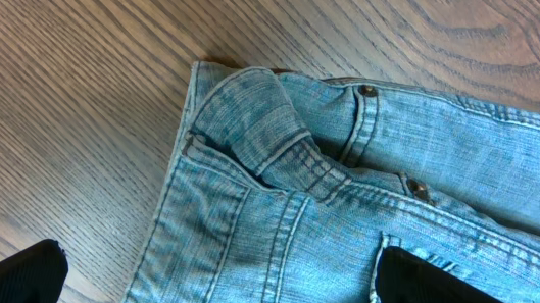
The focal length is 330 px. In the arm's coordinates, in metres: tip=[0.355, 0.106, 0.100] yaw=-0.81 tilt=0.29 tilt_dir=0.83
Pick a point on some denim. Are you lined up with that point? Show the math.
Denim: pixel (335, 130)
Spot straight below the gripper: (223, 168)
Offset right in the image ≈ 0.061 m
Offset up in the image ≈ 0.026 m
Image right, in the arm's axes = (cos(yaw), sin(yaw)) = (cos(-0.81), sin(-0.81)) = (0.689, -0.724)
Image up, in the arm's axes = (-sin(yaw), cos(yaw)) = (0.724, 0.689)
Move = offset right · image right + offset up · image up = 0.061 · (0.689, -0.724) + 0.026 · (0.724, 0.689) = (0.061, -0.026) m
Goal = tip + move = (0.355, 0.106) + (0.061, -0.026) = (0.416, 0.080) m
Length of the move = √(0.061² + (-0.026)²) = 0.066 m
Lined up (within 0.02 m)? 0.066 ≥ 0.02, so no
